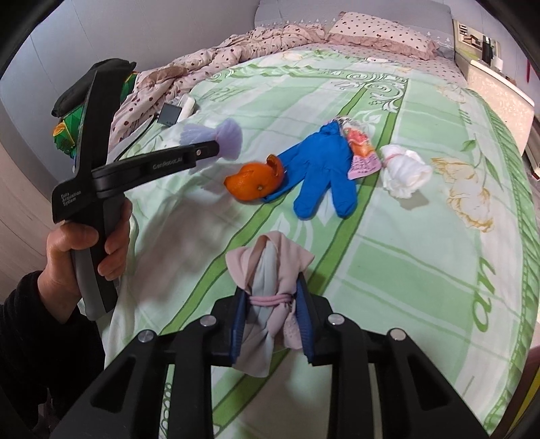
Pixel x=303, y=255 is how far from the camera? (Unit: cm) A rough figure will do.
That's 12 cm.
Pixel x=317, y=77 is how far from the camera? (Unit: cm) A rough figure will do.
That's 42 cm.
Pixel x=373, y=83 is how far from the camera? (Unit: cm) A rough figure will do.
That's 35 cm.
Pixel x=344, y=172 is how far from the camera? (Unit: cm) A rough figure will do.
That's 22 cm.
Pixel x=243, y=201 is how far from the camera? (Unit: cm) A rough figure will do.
That's 23 cm.
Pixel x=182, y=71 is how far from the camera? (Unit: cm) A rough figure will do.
That's 77 cm.
